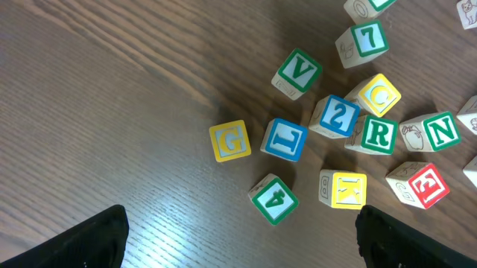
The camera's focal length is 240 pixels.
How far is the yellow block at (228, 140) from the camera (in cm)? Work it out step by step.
Physical size ≈ 3.0 cm
Endpoints: (212, 145), (247, 136)
Apparent size = √((247 - 212)² + (145 - 136)²) = 36 px
Distance = focal length · physical size / apparent size = 240 · 3.0 / 36 = 20.0 cm
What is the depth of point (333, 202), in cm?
20.3
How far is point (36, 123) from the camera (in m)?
0.222
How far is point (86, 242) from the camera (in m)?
0.075
